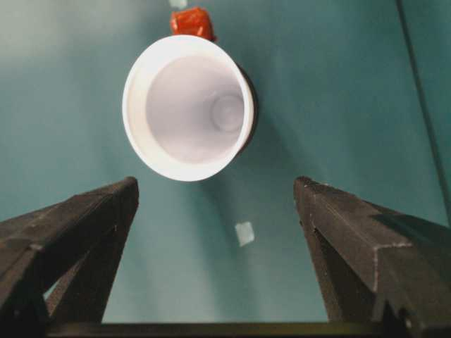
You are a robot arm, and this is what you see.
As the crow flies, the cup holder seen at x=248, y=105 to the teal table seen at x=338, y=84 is 11.9cm.
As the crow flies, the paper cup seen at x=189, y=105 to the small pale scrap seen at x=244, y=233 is 10.7cm.
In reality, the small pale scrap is 1.4cm wide.
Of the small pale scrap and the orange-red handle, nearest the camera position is the orange-red handle.
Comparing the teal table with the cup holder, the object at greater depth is the teal table.
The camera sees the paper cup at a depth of 30.6cm.
